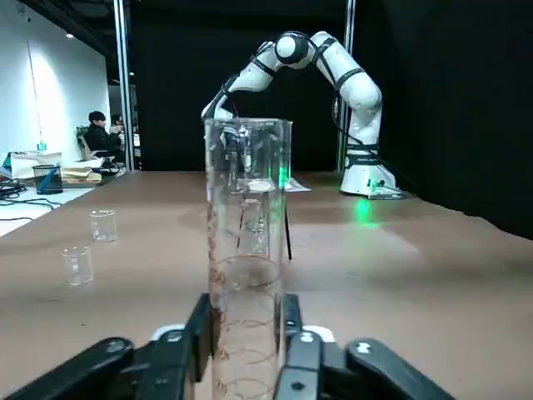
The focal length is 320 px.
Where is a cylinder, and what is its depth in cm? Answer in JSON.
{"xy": [246, 149], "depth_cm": 11.9}
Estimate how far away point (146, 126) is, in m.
1.70
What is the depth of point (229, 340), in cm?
13.4
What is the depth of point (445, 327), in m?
0.40
